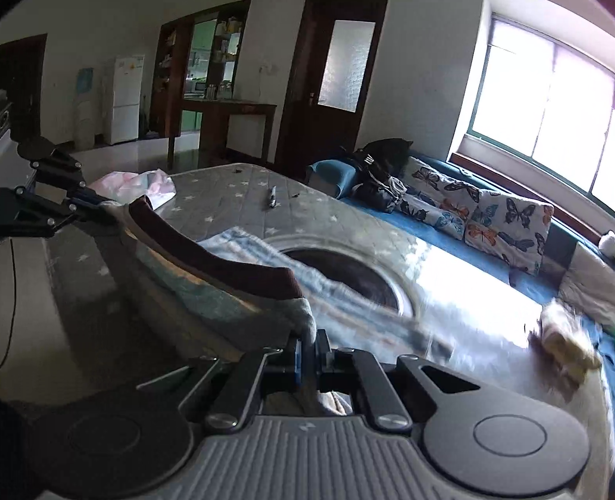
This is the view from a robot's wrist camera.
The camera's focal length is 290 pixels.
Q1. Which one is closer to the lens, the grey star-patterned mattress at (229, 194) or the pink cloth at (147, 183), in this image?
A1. the pink cloth

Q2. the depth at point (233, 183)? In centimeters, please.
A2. roughly 76.6 cm

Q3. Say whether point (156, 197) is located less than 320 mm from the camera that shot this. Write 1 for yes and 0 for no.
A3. 0

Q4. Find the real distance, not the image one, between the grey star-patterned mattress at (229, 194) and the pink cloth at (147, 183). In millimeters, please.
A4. roughly 213 mm

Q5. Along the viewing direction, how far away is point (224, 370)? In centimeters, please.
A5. roughly 8.1 cm

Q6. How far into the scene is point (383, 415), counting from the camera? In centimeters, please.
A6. roughly 5.5 cm

